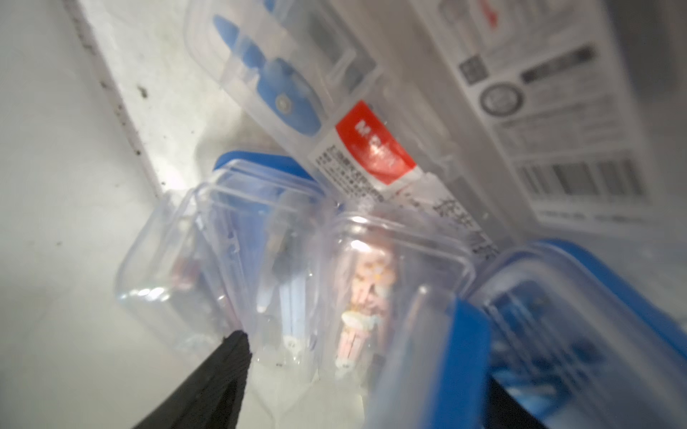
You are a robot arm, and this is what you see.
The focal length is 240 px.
What is the distance between the camera and the spot at pixel (229, 402)? Roughly is fine. Say it as you would aloud.
eighty-two millimetres

What is the depth value of the spot at pixel (250, 378)? Roughly is fine. Say it as you would aloud.
two hundred twenty millimetres

Depth of the spot at pixel (154, 30) from the viewer? Roughly is fine. Say it as you would aloud.
seventy-five millimetres

